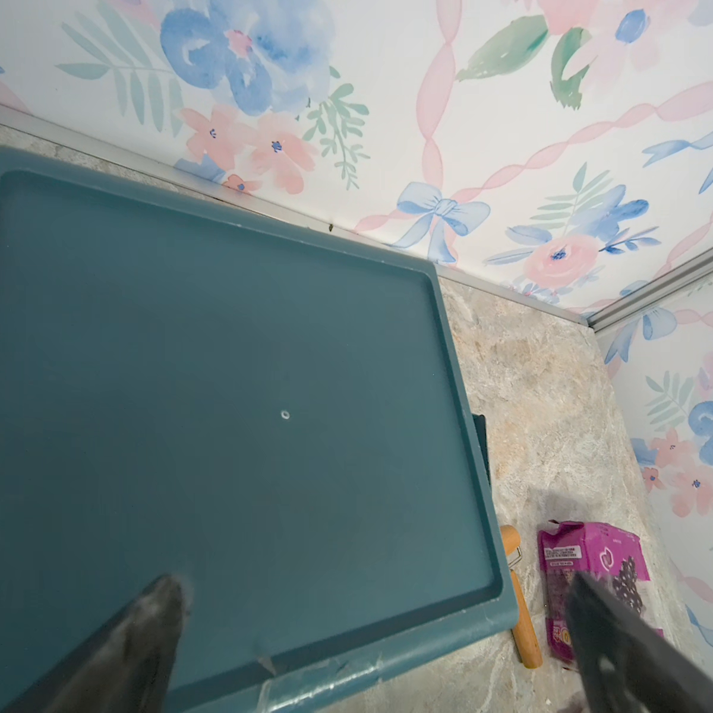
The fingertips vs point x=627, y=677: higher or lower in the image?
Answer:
higher
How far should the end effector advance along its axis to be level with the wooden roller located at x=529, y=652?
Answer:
0.188 metres
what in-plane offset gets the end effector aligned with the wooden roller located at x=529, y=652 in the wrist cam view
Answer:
right 0.164 metres, down 0.363 metres
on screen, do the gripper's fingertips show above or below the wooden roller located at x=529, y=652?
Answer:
above
